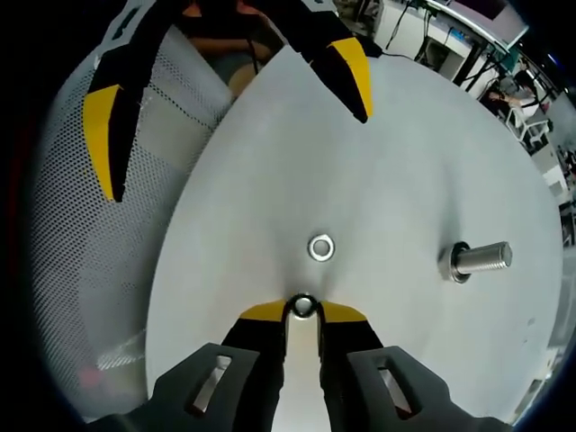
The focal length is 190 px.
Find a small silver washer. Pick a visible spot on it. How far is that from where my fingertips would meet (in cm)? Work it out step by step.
Where the fingertips would meet: pixel (300, 307), depth ≈ 12.5 cm
Small silver washer: pixel (322, 238), depth ≈ 13.3 cm
Forward = object depth - fingertip depth = 13.3 - 12.5 = 0.8 cm
Right of the fingertips ≈ 1.5 cm
Down from the fingertips ≈ -4.9 cm
Total distance = √(forward² + right² + down²) = √(0.8² + 1.5² + (-4.9)²) = 5.2 cm
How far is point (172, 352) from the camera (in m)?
0.11
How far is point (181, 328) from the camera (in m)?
0.12
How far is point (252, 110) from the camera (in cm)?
17.0
